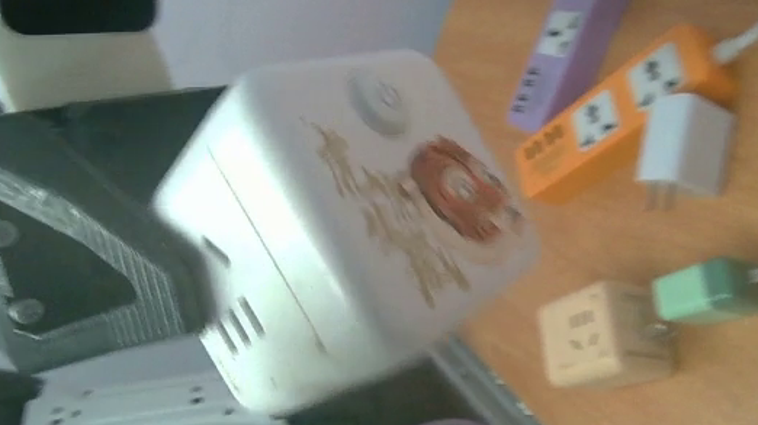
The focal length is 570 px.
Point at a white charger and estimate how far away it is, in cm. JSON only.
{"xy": [689, 131], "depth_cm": 31.8}
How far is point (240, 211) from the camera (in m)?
0.099
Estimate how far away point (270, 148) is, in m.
0.092
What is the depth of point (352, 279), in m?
0.091
